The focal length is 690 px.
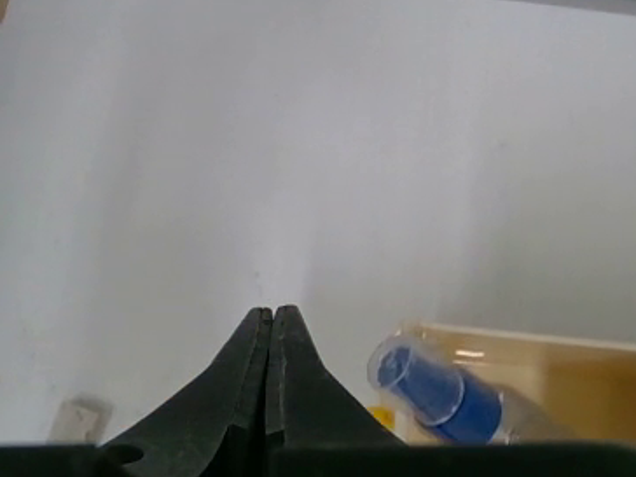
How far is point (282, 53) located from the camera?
0.421m

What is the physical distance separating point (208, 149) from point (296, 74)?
7.1 centimetres

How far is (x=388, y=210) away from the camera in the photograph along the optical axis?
396 mm

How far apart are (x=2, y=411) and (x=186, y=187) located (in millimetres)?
154

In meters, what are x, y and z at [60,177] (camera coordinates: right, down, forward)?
(-0.148, -0.035, 0.393)

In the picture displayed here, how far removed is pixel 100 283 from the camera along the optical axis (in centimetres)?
37.7

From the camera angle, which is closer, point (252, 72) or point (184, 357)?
point (184, 357)

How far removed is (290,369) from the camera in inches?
4.18

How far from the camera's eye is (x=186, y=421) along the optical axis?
8.6 cm

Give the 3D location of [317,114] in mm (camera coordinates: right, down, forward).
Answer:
(-1, -74, 410)

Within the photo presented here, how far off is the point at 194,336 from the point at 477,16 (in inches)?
10.32

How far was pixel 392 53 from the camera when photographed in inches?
16.70

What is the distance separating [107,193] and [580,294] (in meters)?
0.272

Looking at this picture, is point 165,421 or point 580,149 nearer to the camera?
point 165,421

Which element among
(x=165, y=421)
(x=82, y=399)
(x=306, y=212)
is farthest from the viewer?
(x=306, y=212)

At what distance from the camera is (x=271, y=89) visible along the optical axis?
16.29 inches

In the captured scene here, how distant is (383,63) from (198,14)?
0.119m

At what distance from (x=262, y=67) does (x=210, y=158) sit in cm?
6.7

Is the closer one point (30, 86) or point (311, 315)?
point (311, 315)

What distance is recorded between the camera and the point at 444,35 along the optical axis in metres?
0.429

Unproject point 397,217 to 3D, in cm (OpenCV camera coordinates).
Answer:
(4.5, -1.2, 39.4)

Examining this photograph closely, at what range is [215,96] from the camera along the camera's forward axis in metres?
0.411

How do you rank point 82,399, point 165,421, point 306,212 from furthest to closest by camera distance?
1. point 306,212
2. point 82,399
3. point 165,421
